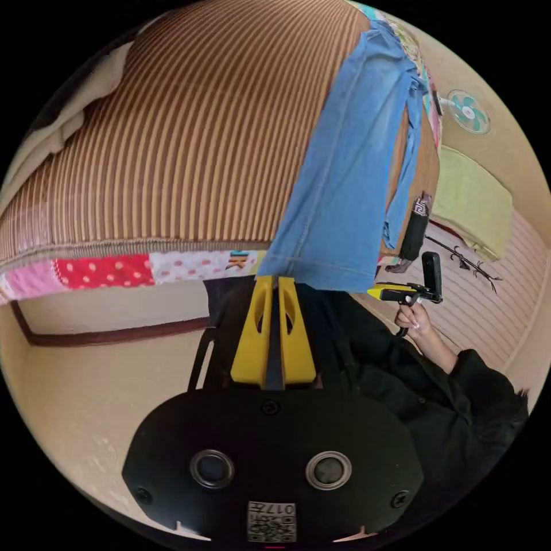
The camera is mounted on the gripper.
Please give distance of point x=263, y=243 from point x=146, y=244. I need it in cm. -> about 18.3cm
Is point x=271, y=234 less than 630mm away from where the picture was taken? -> yes
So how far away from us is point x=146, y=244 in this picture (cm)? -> about 17.0cm
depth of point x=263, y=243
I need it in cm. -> about 26.7cm
